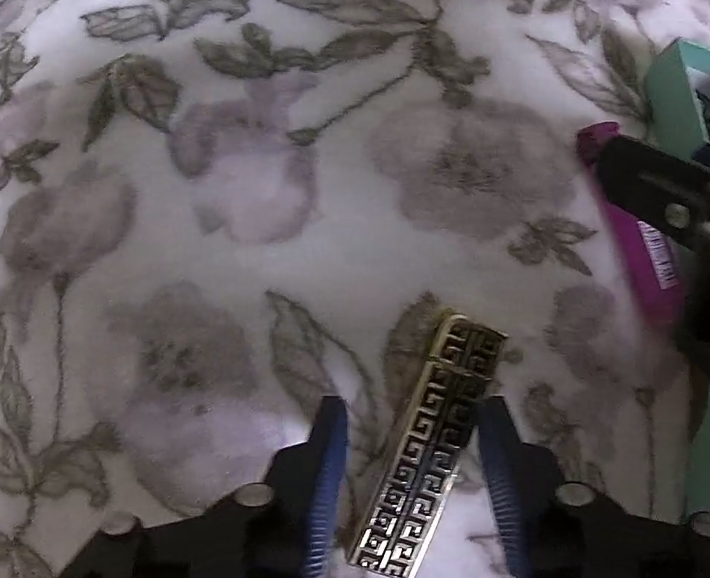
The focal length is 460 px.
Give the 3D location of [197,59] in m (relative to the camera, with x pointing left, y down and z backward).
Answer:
(0.065, -0.090, -0.158)

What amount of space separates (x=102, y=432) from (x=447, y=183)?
0.473ft

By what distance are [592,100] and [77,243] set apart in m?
0.209

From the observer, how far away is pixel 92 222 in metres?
0.145

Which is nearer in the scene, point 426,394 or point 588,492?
point 588,492

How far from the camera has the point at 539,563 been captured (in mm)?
62

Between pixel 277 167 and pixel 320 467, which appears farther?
pixel 277 167

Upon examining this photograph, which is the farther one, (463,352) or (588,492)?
(463,352)

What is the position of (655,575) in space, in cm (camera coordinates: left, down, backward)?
(-5.0, 5.0, -5.5)

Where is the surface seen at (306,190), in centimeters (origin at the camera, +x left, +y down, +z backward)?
(1.7, -3.2, -14.9)

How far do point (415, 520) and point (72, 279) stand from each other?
137 millimetres

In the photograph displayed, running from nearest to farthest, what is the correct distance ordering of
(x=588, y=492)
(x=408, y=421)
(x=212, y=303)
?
(x=588, y=492)
(x=408, y=421)
(x=212, y=303)

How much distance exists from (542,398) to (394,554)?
0.068m

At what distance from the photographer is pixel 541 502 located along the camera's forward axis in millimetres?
75

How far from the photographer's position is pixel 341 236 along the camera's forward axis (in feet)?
0.481

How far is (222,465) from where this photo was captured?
0.429 ft

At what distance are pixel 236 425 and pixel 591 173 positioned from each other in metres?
0.154

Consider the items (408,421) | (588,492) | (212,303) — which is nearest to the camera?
(588,492)

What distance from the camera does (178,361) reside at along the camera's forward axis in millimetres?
137

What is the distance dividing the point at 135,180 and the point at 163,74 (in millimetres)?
46

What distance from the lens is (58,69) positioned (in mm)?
159

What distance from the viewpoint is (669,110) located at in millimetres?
146

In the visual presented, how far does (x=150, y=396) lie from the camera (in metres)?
0.134
